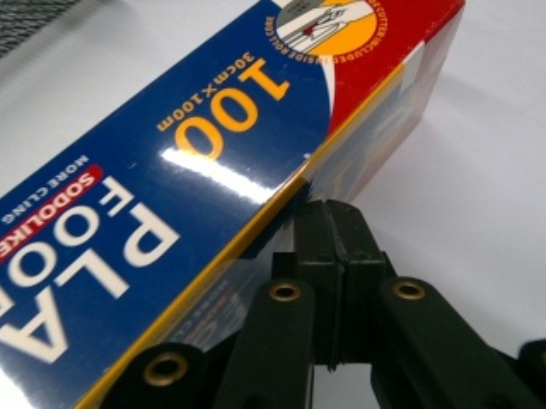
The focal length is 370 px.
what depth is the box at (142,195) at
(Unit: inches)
3.3 inches
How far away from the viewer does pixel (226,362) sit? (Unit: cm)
6.5 centimeters
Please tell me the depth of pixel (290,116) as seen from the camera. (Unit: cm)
8.8 centimeters
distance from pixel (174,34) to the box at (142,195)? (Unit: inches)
5.5 inches
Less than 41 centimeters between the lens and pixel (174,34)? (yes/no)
yes
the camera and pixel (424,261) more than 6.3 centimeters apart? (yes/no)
yes
